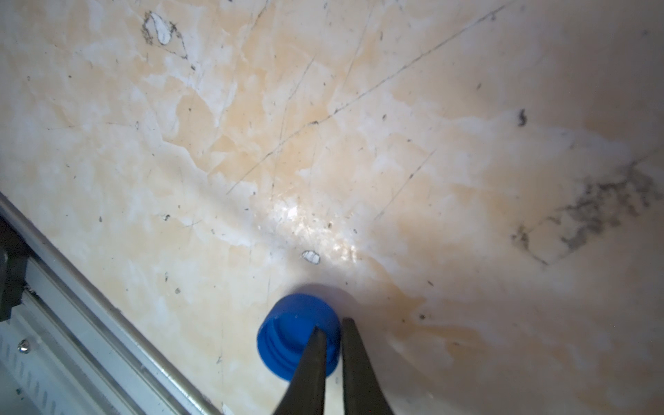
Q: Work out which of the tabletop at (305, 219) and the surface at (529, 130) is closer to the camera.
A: the surface at (529, 130)
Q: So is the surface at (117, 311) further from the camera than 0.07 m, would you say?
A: yes
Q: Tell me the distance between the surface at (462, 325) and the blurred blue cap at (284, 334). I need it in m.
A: 0.070 m
